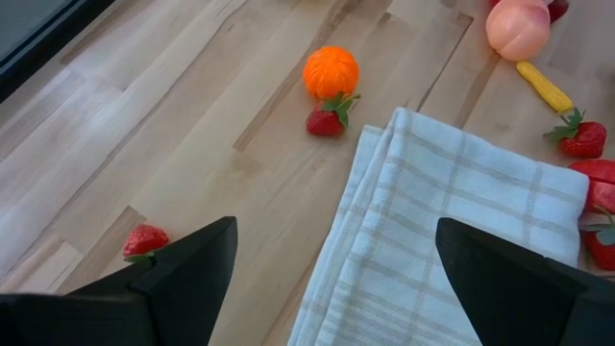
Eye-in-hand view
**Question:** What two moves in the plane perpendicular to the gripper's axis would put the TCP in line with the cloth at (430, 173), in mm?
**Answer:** Right by 85 mm, down by 27 mm

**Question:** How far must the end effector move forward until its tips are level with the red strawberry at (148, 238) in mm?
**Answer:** 115 mm

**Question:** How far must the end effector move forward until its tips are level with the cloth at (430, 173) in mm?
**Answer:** 137 mm

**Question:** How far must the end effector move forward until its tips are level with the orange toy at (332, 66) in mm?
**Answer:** 201 mm

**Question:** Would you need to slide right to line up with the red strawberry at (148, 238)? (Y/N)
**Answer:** N

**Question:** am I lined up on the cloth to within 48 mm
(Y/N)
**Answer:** N

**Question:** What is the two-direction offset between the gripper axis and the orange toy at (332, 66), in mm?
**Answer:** Right by 9 mm, up by 53 mm

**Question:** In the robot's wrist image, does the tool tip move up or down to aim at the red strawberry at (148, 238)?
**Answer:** Down

